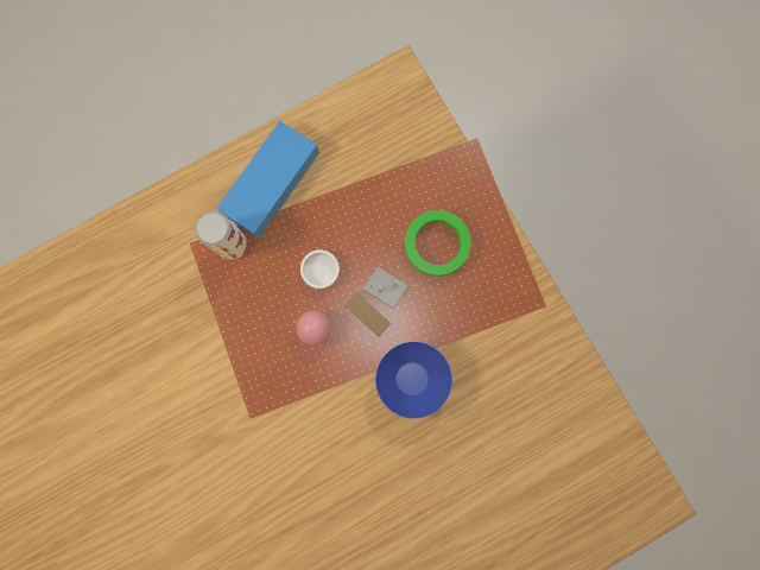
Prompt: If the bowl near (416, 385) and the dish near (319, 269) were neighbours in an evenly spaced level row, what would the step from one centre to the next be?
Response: 0.235 m

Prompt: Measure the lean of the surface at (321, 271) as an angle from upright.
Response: 90°

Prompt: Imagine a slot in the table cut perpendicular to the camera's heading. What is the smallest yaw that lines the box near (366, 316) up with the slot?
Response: 43°

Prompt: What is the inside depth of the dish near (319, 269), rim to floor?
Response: 0.020 m

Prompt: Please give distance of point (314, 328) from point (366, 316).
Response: 0.092 m

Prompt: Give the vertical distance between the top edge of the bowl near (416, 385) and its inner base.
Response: 0.048 m

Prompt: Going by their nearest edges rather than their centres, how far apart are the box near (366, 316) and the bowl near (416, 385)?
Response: 0.040 m

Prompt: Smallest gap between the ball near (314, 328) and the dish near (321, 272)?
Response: 0.038 m

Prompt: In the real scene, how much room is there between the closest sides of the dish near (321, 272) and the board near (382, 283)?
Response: 0.046 m

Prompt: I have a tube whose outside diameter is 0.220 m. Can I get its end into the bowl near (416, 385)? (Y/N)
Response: N

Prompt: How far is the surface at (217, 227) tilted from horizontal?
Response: 0°

